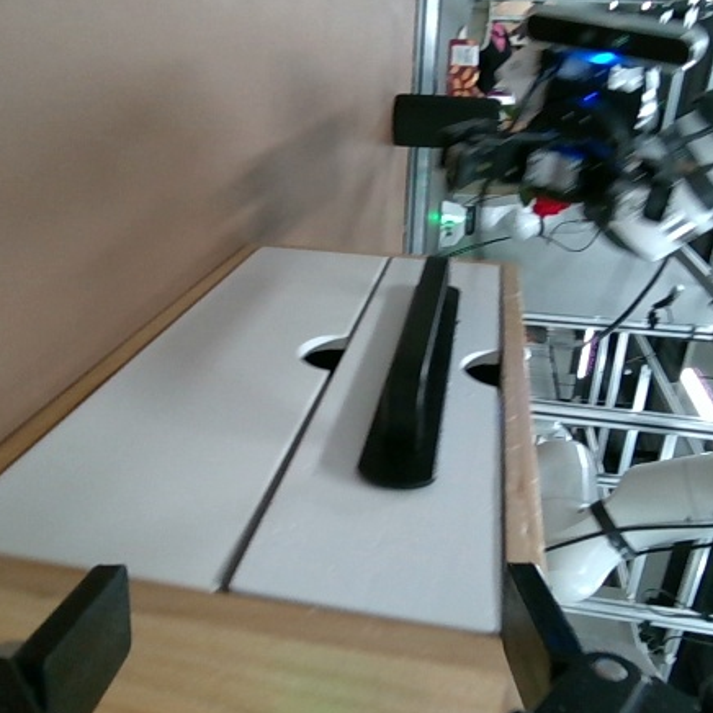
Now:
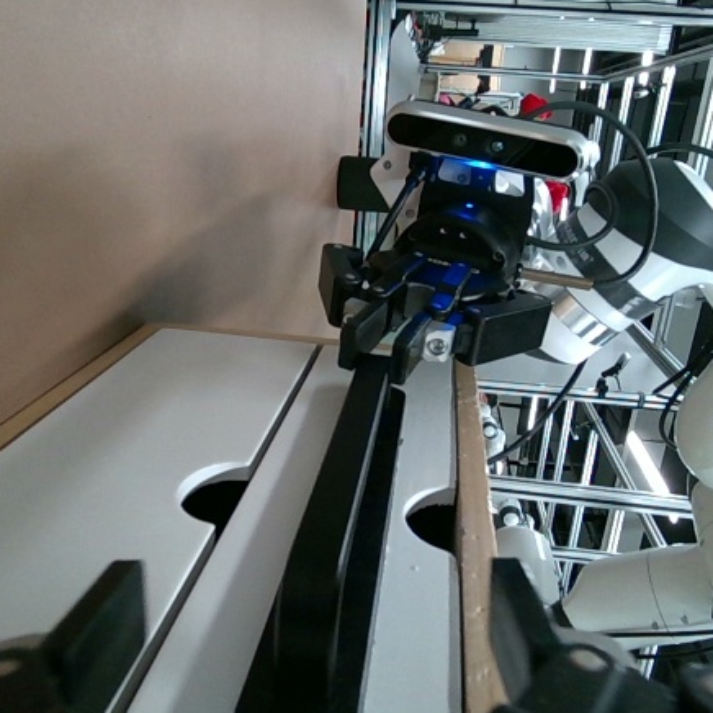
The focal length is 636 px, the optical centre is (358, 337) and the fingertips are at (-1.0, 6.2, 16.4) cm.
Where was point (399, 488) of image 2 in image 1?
[457, 350]
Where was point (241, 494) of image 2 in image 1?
[342, 354]
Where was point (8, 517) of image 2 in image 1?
[186, 363]
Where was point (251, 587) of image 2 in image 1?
[359, 402]
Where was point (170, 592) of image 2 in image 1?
[307, 402]
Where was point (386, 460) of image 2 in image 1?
[447, 332]
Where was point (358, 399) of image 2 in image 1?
[426, 290]
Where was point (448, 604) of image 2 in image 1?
[494, 413]
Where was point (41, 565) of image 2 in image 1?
[217, 386]
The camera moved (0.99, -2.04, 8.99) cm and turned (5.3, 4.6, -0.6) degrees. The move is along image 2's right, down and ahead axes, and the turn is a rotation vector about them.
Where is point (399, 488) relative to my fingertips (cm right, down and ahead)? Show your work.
In image 1: (457, 350)
Lens distortion: small
Without the rotation = (457, 350) rotated by (-5.3, -4.6, 0.6) degrees = (405, 410)
Shift in y = 410 - 488 = -78 px
Pixels from centre = 410 - 337 = 73 px
Depth = (focal length · move down - pixels from centre · move ahead) / shift = (636 · (-2.04) - 73 · 8.99) / (-78) = (-1297.44 - 656.27) / (-78) = -1953.71 / (-78) = 25.0 cm
Right of the camera = (x - centre x) · depth / focal length = (399 - 358) · 25.0 / 636 = 1.6 cm
Down from the camera = (y - centre y) · depth / focal length = (488 - 337) · 25.0 / 636 = 5.9 cm
From the fingertips = (right, down, depth) - fingertips = (1.6, 5.9, 25.0) - (-1.0, 6.2, 16.4) = (2.6, -0.3, 8.6) cm
Would closing now pinch that exact spot? no
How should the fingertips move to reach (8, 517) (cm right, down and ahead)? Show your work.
In image 1: (186, 363)
Lens distortion: small
Without the rotation = (186, 363) rotated by (-5.3, -4.6, 0.6) degrees = (128, 422)
Shift in x = 128 - 8 = 120 px
Pixels from centre = 128 - 358 = -230 px
Depth = (focal length · move right - pixels from centre · move ahead) / shift = (636 · 0.99 - (-230) · 8.99) / 120 = (629.64 - (-2067.7)) / 120 = 2697.34 / 120 = 22.5 cm
Right of the camera ≈ -12.5 cm
Down from the camera ≈ 6.5 cm
From the fingertips = (right, down, depth) - fingertips = (-12.5, 6.5, 22.5) - (-1.0, 6.2, 16.4) = (-11.5, 0.3, 6.1) cm
Would closing now pinch that exact spot? no
